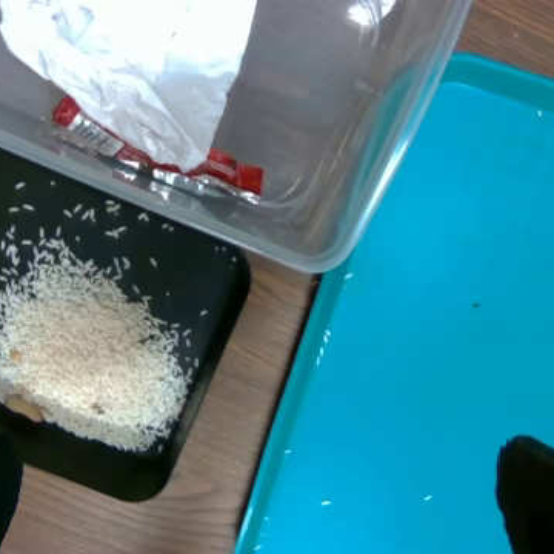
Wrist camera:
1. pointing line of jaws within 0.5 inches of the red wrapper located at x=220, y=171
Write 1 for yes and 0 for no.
0
